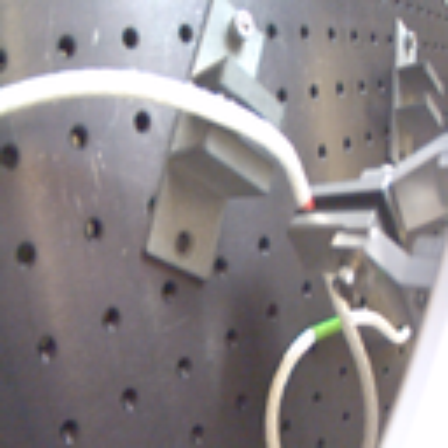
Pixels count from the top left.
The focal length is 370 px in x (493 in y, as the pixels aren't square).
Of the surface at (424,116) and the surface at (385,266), the surface at (424,116) is lower.
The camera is 12.7 centimetres above the table.
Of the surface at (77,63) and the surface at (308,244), the surface at (308,244) is higher.
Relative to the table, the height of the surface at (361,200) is 6.0 centimetres.
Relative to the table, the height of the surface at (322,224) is 5.1 centimetres.
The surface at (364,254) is 7.1 centimetres above the table.
